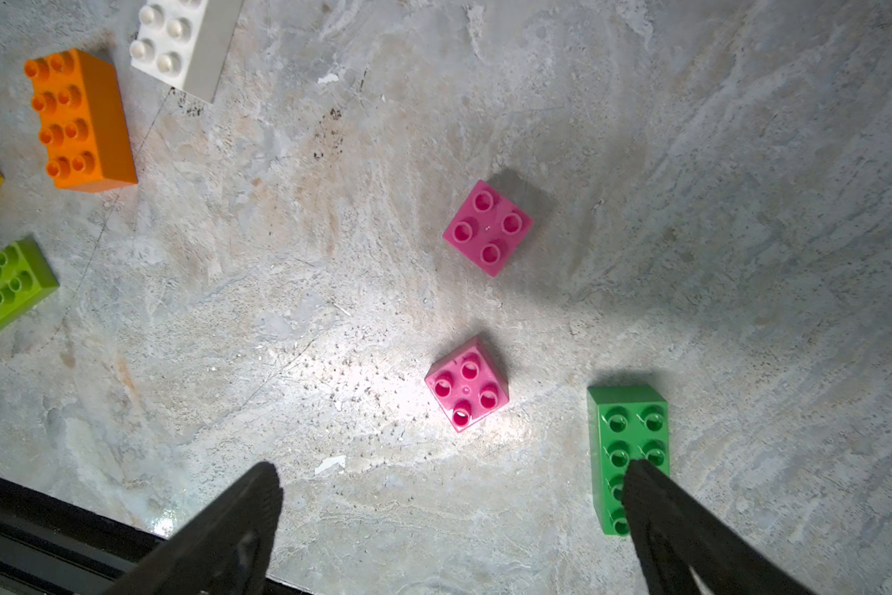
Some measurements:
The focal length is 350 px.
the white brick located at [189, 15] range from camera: 170 mm
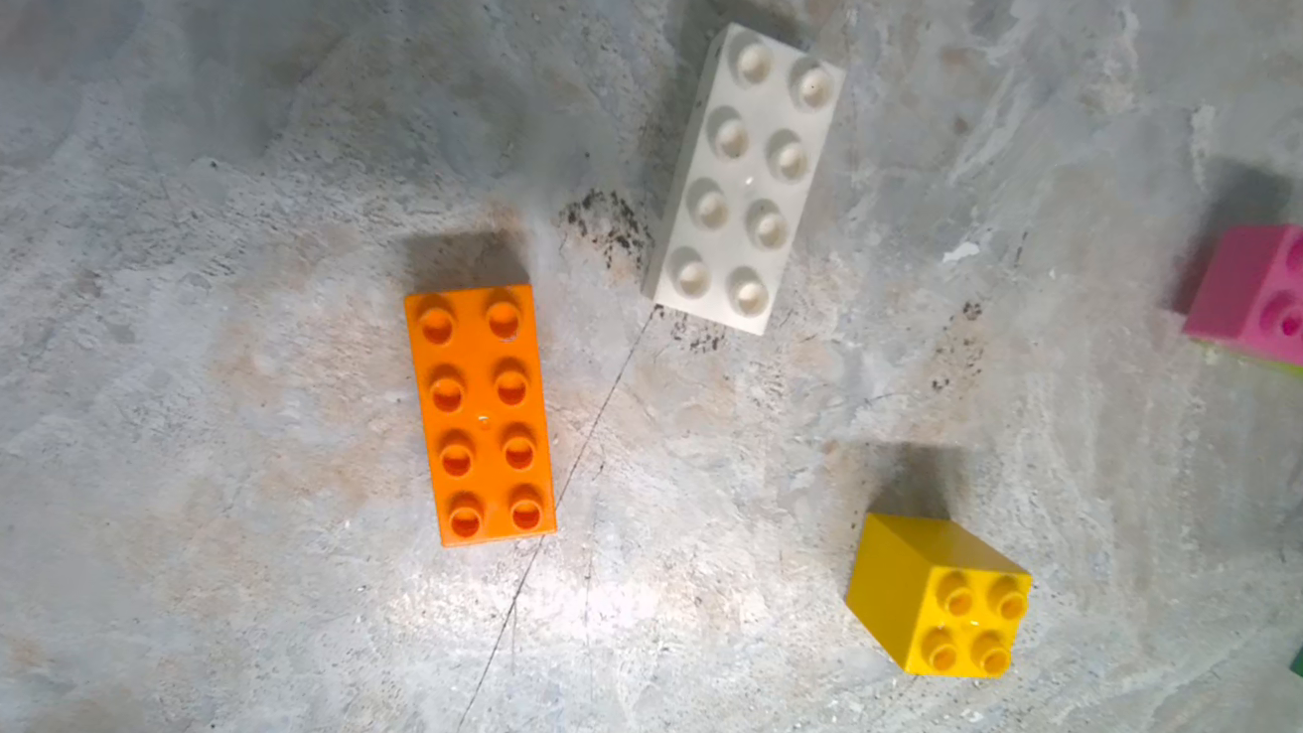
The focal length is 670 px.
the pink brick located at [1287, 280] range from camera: 191 mm
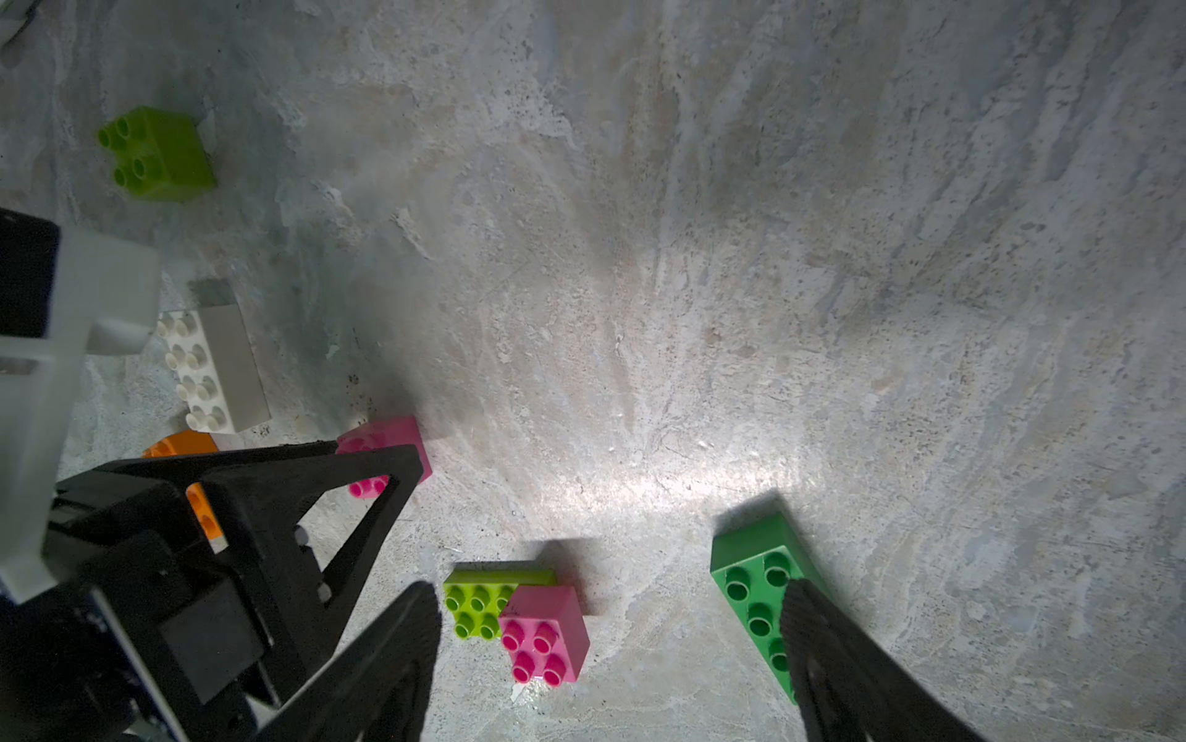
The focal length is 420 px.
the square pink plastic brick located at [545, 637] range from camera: 178 mm
